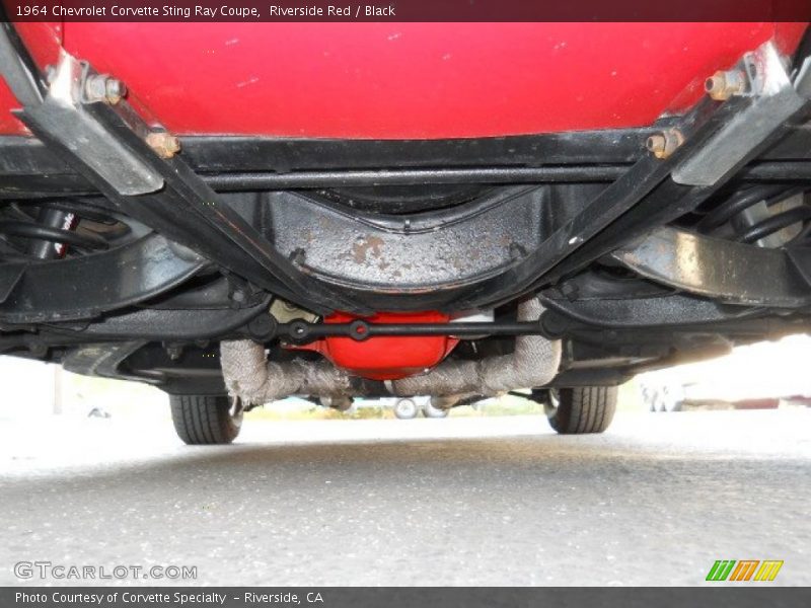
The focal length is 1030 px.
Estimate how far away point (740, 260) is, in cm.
176.4
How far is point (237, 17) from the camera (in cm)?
129.1
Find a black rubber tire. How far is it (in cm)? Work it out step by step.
Location: (205, 419)
Endpoints: (171, 411), (239, 427)
Apparent span = √((239 − 171)² + (427 − 411)²) = 70 px
Physical span ≈ 21.2 cm
Distance from the camera = focal length × physical span ÷ apparent span = 1030 × 21.2 ÷ 70 = 311.9 cm
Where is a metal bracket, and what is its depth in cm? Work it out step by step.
Location: (746, 122)
Endpoints: (697, 184), (785, 68)
Apparent span = √((785 − 697)² + (184 − 68)²) = 146 px
Physical span ≈ 18.8 cm
Distance from the camera = focal length × physical span ÷ apparent span = 1030 × 18.8 ÷ 146 = 132.6 cm
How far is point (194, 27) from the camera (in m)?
1.30
